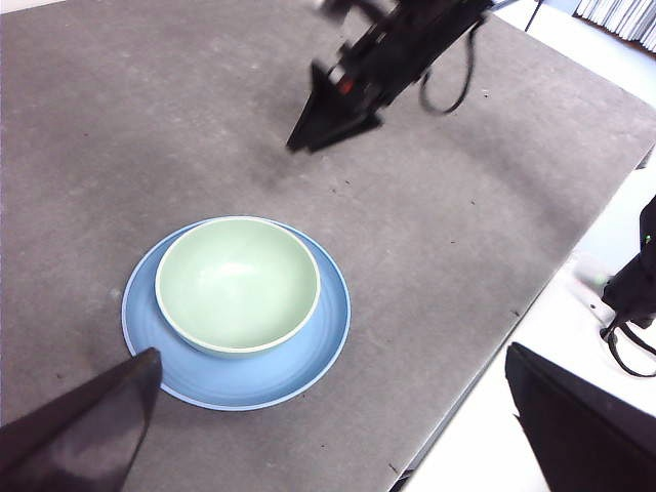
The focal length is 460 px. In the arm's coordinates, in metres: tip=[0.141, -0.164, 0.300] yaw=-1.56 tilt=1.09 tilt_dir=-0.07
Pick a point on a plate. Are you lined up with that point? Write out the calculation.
Plate: at (308, 354)
Spot straight below the gripper: below the picture
Offset right in the picture: about 0.014 m
Offset up in the picture: about 0.145 m
Picture right, in the arm's axes = (cos(yaw), sin(yaw)) = (cos(-1.56), sin(-1.56)) = (0.011, -1.000)
Picture up, in the arm's axes = (-sin(yaw), cos(yaw)) = (1.000, 0.011)
Move = offset right * picture right + offset up * picture up = 0.014 * (0.011, -1.000) + 0.145 * (1.000, 0.011) = (0.145, -0.012) m
Goal = tip + move = (0.141, -0.164) + (0.145, -0.012) = (0.286, -0.176) m
Distance to move = sqrt(0.145^2 + (-0.012)^2) = 0.145 m
Lined up (within 0.02 m)? 0.145 >= 0.02, so no
